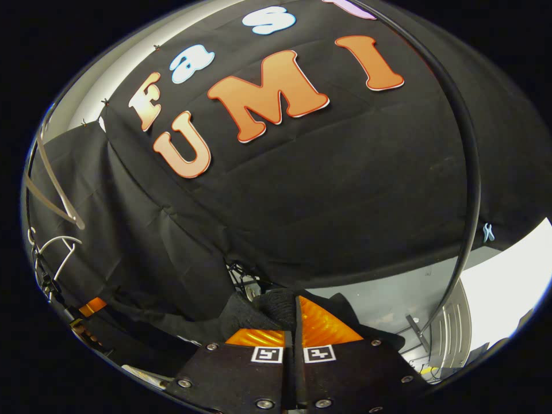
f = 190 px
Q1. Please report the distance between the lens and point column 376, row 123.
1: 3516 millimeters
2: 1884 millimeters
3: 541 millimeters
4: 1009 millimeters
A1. 3

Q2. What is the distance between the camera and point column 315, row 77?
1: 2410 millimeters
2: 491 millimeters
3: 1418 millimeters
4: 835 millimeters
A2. 2

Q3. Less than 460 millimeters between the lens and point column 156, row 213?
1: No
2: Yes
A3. 1

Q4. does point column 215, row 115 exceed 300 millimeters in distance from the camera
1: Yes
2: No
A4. 1

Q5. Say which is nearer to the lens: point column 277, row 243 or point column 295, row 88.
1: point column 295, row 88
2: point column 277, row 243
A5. 1

